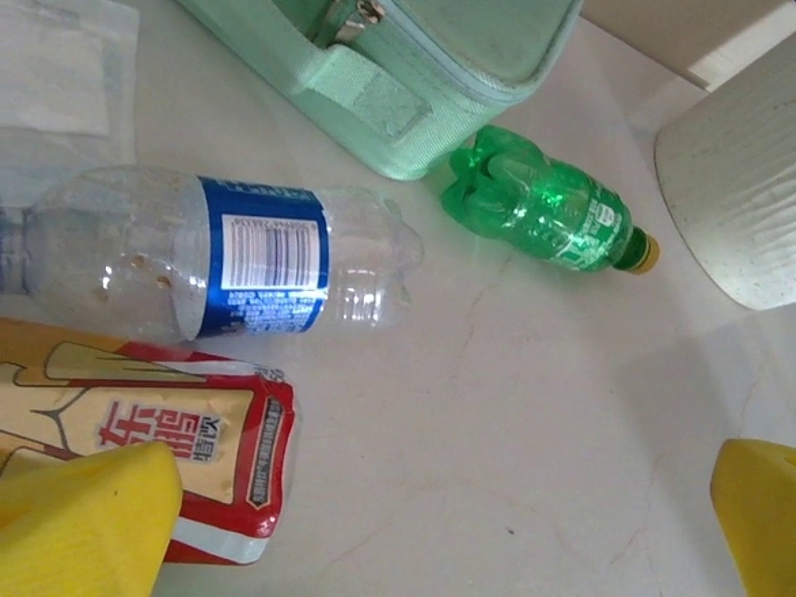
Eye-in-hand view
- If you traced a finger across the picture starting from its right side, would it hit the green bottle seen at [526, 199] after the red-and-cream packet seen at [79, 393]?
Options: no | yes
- no
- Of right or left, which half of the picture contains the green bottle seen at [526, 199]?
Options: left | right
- right
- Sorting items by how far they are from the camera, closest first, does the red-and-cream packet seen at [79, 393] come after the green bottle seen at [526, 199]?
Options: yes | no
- no
